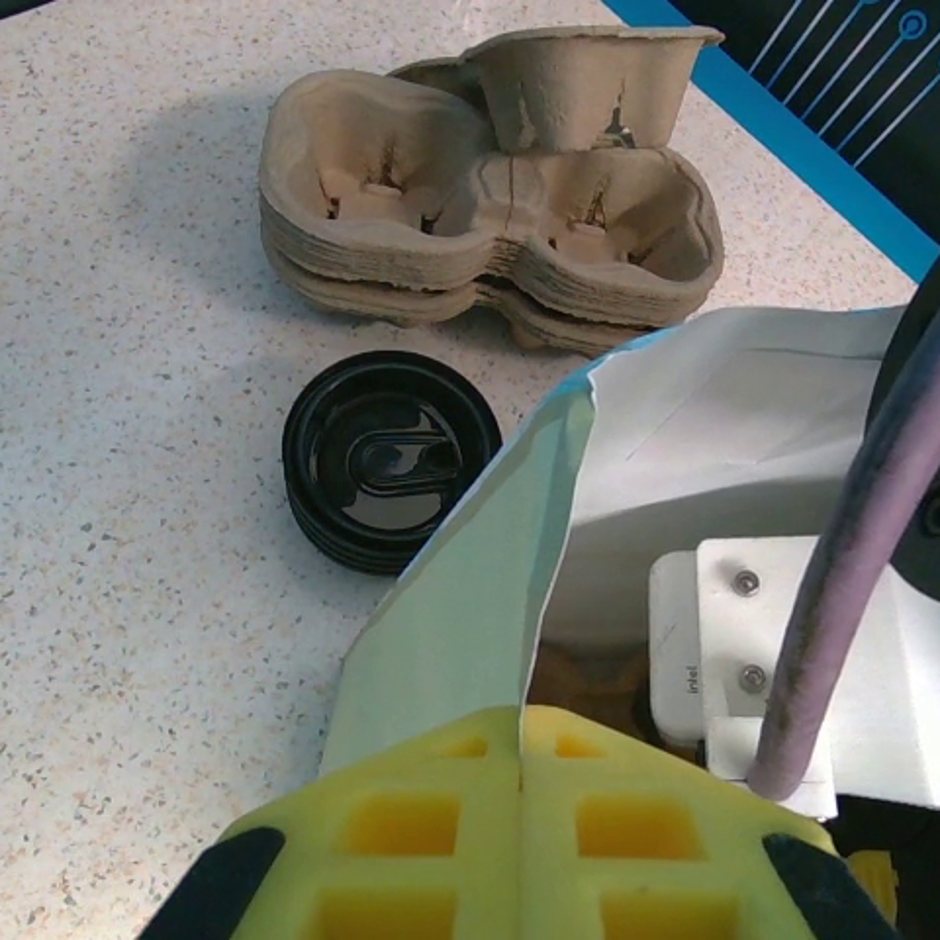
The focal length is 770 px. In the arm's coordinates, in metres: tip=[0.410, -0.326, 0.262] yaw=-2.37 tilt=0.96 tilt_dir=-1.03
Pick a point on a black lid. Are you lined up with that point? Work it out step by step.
Black lid: pixel (390, 431)
Spot straight below the gripper: (332, 807)
Gap right in the picture ≈ 0.004 m
Gap up in the picture ≈ 0.149 m
Picture right, in the arm's axes = (cos(yaw), sin(yaw)) = (cos(-2.37), sin(-2.37)) = (-0.717, -0.697)
Picture up, in the arm's axes = (-sin(yaw), cos(yaw)) = (0.697, -0.717)
Move = gap right × picture right + gap up × picture up = 0.004 × (-0.717, -0.697) + 0.149 × (0.697, -0.717) = (0.101, -0.110) m
Goal = tip + move = (0.410, -0.326) + (0.101, -0.110) = (0.511, -0.436) m
Distance to move = √(0.101² + (-0.110)²) = 0.149 m
Lined up (within 0.02 m)? 0.149 ≥ 0.02, so no
